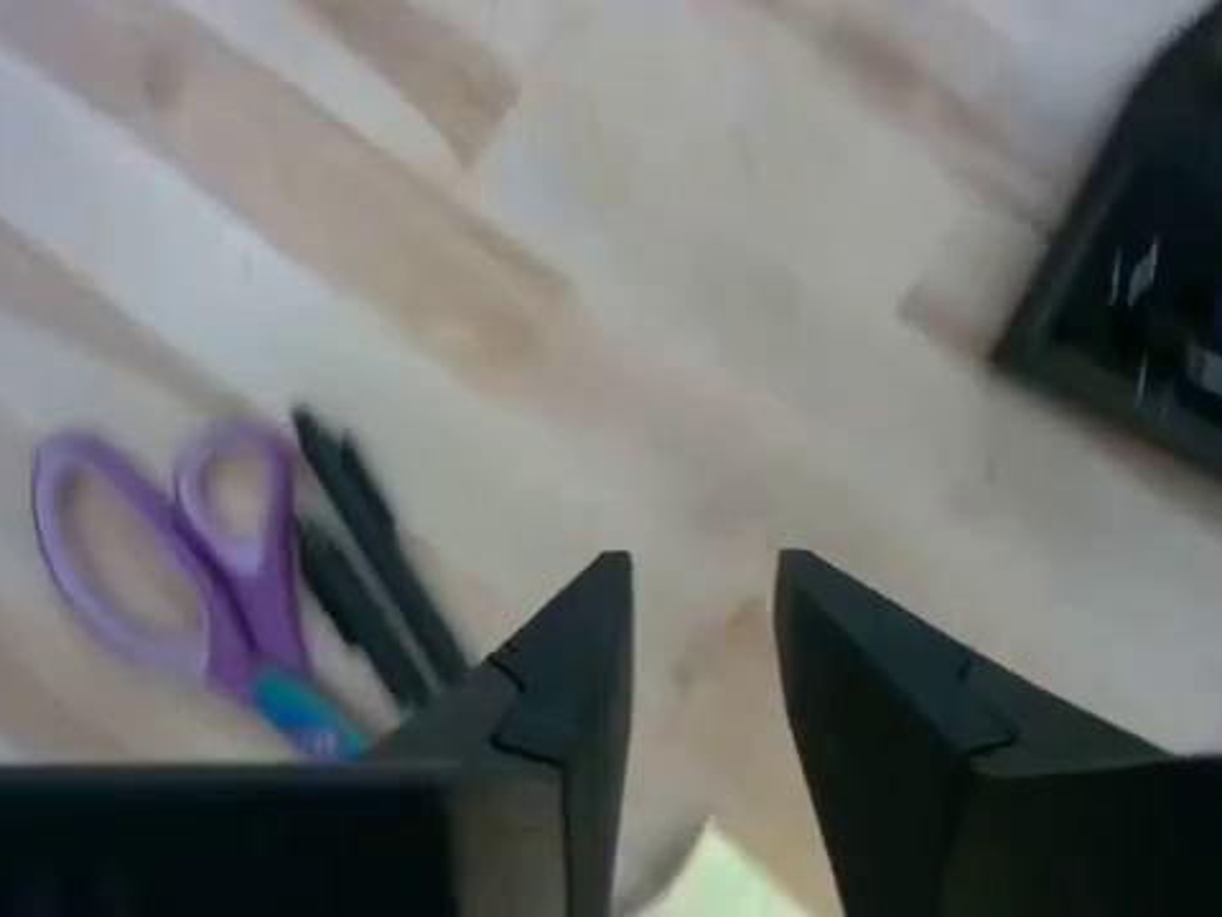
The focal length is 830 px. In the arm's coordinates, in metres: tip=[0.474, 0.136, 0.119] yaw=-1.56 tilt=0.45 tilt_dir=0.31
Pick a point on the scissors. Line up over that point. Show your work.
Scissors: at (240, 653)
Going straight down, the gripper lands at: (739, 550)
Gap right in the picture ≈ -0.141 m
Gap up in the picture ≈ -0.029 m
Picture right, in the arm's axes = (cos(yaw), sin(yaw)) = (cos(-1.56), sin(-1.56)) = (0.011, -1.000)
Picture up, in the arm's axes = (-sin(yaw), cos(yaw)) = (1.000, 0.011)
Move = gap right × picture right + gap up × picture up = -0.141 × (0.011, -1.000) + (-0.029) × (1.000, 0.011) = (-0.031, 0.141) m
New position = tip + move = (0.474, 0.136) + (-0.031, 0.141) = (0.443, 0.277) m
Distance to move = √((-0.031)² + 0.141²) = 0.144 m
Lined up before moving (within 0.02 m)? 0.144 ≥ 0.02, so no
